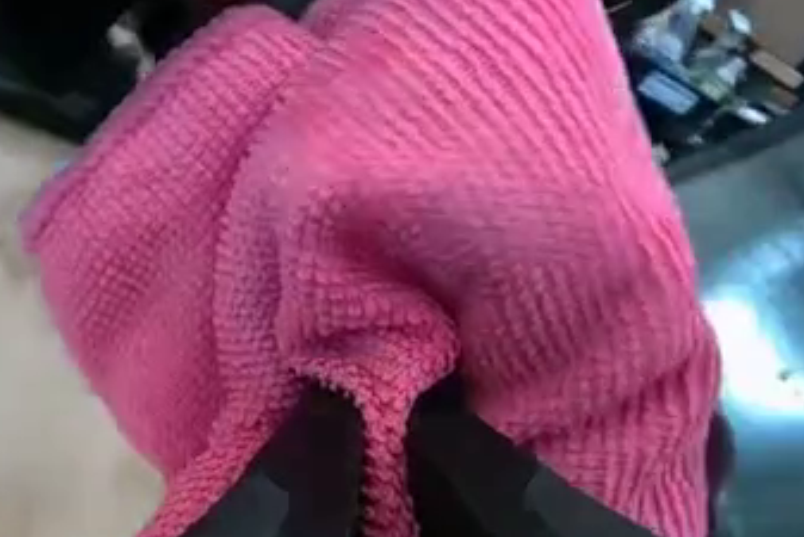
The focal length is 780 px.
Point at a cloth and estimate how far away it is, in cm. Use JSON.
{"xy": [380, 249], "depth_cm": 9.2}
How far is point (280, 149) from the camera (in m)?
0.097
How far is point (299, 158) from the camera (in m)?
0.094
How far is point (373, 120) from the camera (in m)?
0.094
